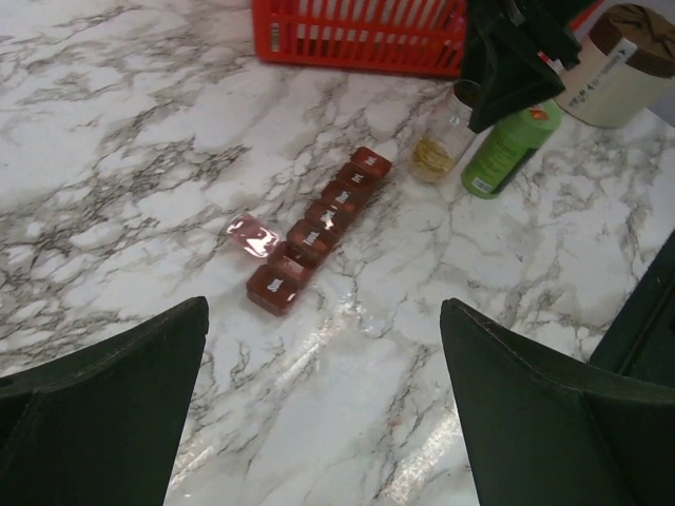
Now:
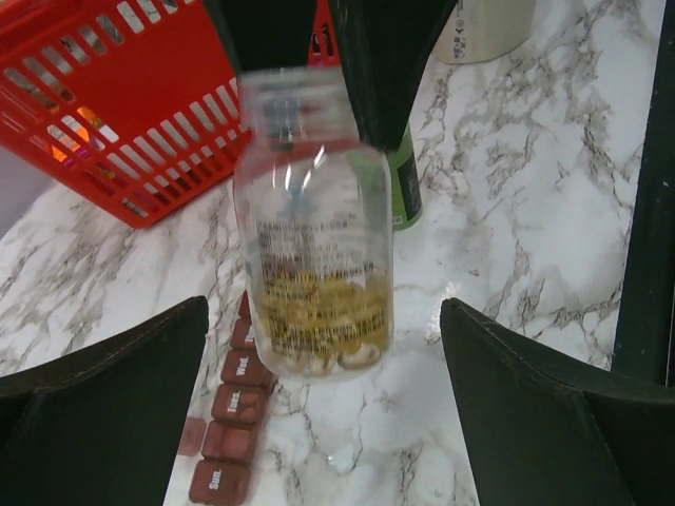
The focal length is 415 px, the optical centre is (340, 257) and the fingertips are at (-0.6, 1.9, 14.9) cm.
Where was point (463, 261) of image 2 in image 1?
[514, 246]
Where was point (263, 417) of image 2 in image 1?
[320, 265]
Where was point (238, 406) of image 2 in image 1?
[313, 243]
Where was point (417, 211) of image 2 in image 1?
[498, 192]
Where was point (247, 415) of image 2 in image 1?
[312, 256]
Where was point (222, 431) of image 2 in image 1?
[289, 254]
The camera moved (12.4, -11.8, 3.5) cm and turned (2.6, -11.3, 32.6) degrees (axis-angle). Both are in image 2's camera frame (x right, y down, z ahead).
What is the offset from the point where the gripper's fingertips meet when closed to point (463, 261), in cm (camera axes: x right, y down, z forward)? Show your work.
In image 1: (514, 246)
Lens distortion: small
Corrected for the turn = (514, 246) rotated by (-2.6, 11.3, -32.6) degrees = (581, 138)
Shift in y = 138 - 261 = -123 px
Pixels from centre = 138 - 257 = -119 px
Depth = (focal length * move down - pixels from centre * move ahead) / shift = (415 * (-11.8) - (-119) * 3.5) / (-123) = (-4897 - (-416.5)) / (-123) = -4480.5 / (-123) = 36.4 cm
Right of the camera = (x - centre x) * depth / focal length = (463 - 340) * 36.4 / 415 = 10.8 cm
Down from the camera = (y - centre y) * depth / focal length = (261 - 257) * 36.4 / 415 = 0.4 cm
From the fingertips = (right, down, depth) - fingertips = (10.8, 0.4, 36.4) - (-0.6, 1.9, 14.9) = (11.4, -1.5, 21.5) cm
Would the fingertips close on that exact spot? no
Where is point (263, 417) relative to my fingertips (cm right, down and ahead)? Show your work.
In image 1: (320, 265)
Lens distortion: small
Corrected for the turn = (320, 265) rotated by (-2.6, 11.3, -32.6) degrees = (411, 270)
Shift in x = 411 - 263 = 148 px
Pixels from centre = 411 - 340 = 71 px
Depth = (focal length * move right - pixels from centre * move ahead) / shift = (415 * 12.4 - 71 * 3.5) / 148 = (5146 - 248.5) / 148 = 4897.5 / 148 = 33.1 cm
Right of the camera: about -6.2 cm
Down from the camera: about 12.9 cm
From the fingertips = (right, down, depth) - fingertips = (-6.2, 12.9, 33.1) - (-0.6, 1.9, 14.9) = (-5.6, 11.0, 18.2) cm
Would the fingertips close on that exact spot? no
